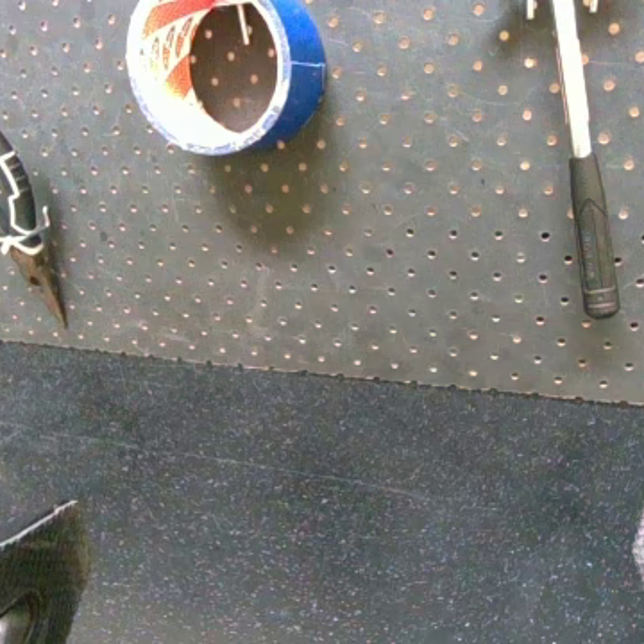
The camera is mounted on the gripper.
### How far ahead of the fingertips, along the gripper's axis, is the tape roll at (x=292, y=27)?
roughly 0.25m

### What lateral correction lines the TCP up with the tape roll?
left 0.04m

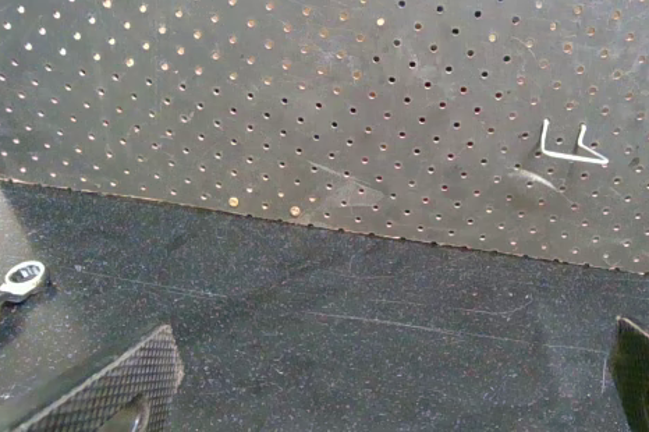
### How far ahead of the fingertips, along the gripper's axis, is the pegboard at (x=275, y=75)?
roughly 0.26m

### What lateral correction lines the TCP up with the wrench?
left 0.24m

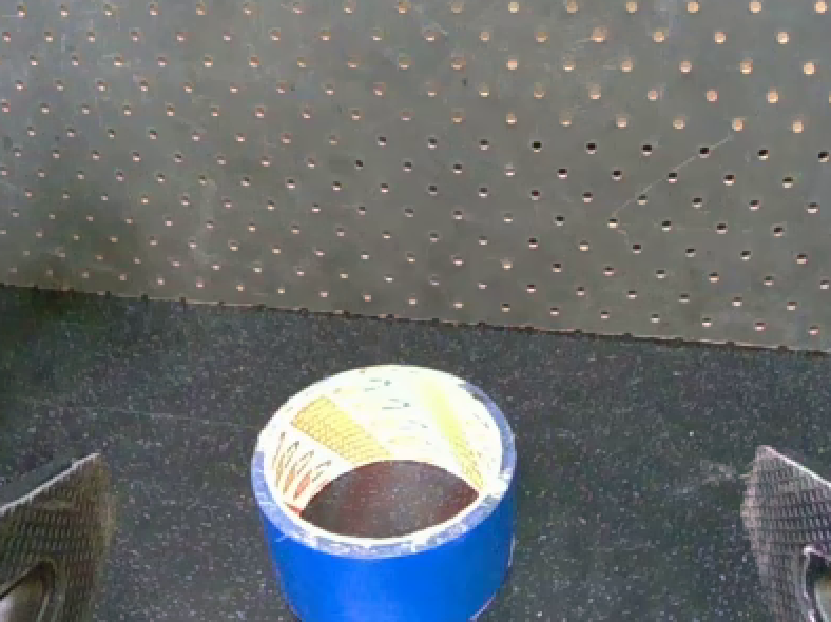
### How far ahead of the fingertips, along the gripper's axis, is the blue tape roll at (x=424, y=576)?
roughly 0.07m

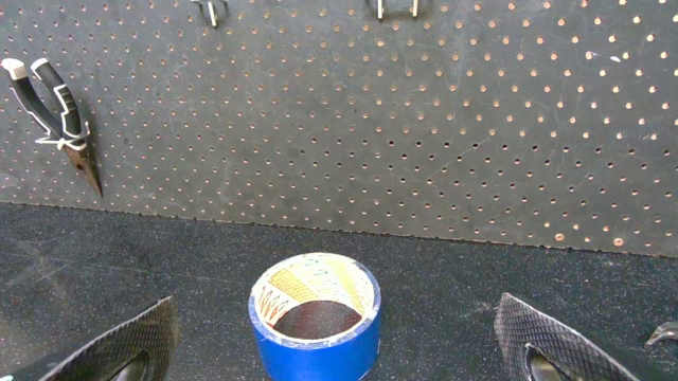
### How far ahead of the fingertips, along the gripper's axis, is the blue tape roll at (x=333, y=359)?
roughly 0.07m

